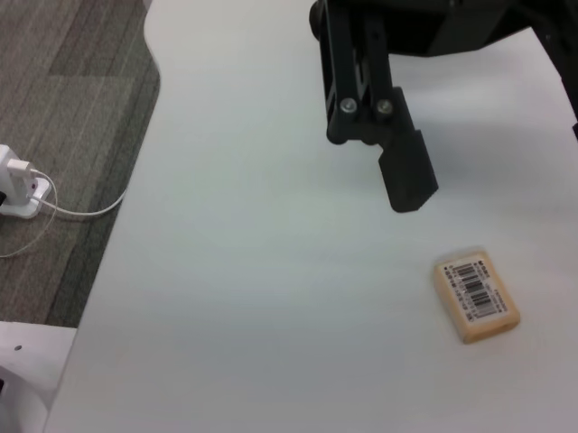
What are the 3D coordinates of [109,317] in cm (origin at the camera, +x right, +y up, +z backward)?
(-7.9, -4.2, -23.4)

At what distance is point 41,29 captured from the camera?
1.577 meters

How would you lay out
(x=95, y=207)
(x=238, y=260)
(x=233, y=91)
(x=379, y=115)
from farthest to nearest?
(x=95, y=207) > (x=233, y=91) > (x=238, y=260) > (x=379, y=115)

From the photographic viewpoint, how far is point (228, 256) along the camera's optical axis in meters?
0.243

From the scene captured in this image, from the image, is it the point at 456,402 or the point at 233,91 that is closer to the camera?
the point at 456,402

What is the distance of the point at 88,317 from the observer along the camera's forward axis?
235 millimetres

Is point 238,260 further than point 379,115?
Yes

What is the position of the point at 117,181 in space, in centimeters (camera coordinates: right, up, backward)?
(-40.9, 8.3, -126.9)

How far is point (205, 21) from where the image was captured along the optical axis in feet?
1.069

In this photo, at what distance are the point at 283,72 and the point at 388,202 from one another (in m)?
0.100

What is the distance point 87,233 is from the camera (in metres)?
1.201

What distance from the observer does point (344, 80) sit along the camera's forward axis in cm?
16.7

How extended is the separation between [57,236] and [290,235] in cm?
108.5

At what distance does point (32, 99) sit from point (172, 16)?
126.9cm

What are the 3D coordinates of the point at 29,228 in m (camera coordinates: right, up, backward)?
(-0.585, -0.024, -1.217)

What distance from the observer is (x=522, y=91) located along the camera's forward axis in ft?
0.911

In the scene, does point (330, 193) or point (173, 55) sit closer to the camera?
point (330, 193)

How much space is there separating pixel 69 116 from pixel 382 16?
136.5 cm

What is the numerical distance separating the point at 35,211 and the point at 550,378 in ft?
4.003

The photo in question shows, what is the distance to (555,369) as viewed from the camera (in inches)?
8.14

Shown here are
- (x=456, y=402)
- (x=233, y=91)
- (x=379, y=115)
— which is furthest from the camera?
(x=233, y=91)

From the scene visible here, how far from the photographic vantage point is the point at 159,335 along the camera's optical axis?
0.227 m

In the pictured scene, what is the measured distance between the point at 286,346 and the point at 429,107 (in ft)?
0.464
